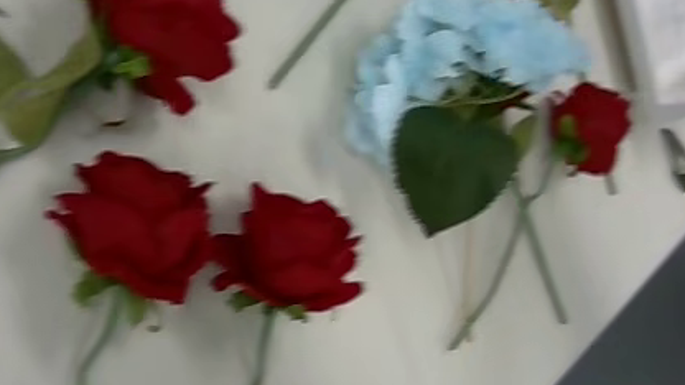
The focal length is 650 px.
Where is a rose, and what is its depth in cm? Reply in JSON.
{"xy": [140, 226], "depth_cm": 31.3}
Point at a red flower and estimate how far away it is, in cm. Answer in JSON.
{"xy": [279, 252], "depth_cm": 36.9}
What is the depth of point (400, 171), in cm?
45.6
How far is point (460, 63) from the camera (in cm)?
46.4
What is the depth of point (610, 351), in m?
2.221
